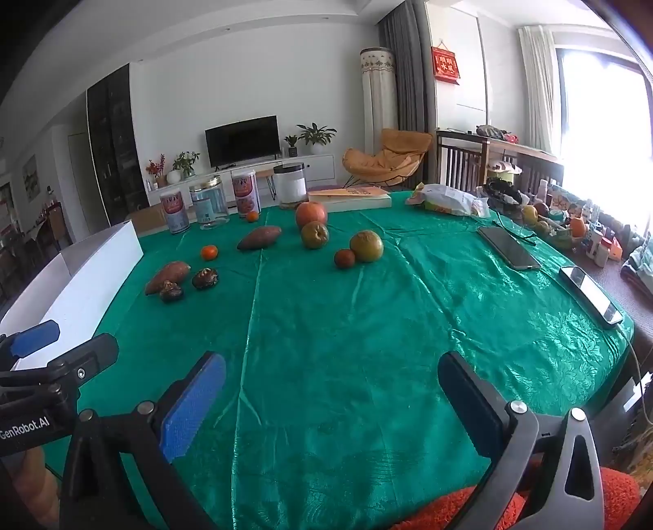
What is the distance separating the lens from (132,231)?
1.505 feet

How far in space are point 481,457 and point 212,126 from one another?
10.762 feet

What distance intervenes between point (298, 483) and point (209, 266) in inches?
15.33

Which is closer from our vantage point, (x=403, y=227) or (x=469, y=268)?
(x=469, y=268)

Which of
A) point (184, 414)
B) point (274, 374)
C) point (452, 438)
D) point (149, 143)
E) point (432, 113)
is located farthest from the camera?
point (149, 143)

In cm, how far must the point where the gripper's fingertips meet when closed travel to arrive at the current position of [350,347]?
13.2

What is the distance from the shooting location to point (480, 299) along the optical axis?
0.294 metres

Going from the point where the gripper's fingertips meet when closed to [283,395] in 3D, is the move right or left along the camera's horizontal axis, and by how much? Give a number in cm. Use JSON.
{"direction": "left", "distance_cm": 4.4}

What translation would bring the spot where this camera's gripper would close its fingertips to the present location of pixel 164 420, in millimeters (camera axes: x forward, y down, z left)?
(-73, 7, 52)

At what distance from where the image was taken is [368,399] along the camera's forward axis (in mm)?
202

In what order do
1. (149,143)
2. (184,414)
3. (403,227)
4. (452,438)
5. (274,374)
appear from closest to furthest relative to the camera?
(184,414) → (452,438) → (274,374) → (403,227) → (149,143)

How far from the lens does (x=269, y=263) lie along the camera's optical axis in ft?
1.352

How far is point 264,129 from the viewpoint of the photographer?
2.455 m

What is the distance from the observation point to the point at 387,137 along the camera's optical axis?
7.356 ft

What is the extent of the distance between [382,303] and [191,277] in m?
0.323

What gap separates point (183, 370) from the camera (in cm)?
23.3

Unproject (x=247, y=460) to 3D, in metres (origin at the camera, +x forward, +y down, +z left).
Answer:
(0.155, 0.145, 0.066)

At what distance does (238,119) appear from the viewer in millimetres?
2340

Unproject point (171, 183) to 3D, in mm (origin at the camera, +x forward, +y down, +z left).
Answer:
(2447, -1170, 1927)

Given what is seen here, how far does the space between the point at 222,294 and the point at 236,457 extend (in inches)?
9.51

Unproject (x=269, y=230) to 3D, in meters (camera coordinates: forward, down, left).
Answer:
(0.450, -0.091, 0.113)

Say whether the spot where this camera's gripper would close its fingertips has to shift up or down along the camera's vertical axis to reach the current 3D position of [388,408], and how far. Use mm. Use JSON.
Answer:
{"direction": "down", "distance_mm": 74}

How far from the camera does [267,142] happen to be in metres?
2.552

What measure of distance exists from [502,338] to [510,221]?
1.452 feet

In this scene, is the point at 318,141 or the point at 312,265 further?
the point at 318,141

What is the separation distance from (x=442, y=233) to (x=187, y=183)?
2942 mm

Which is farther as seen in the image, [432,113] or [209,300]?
[432,113]
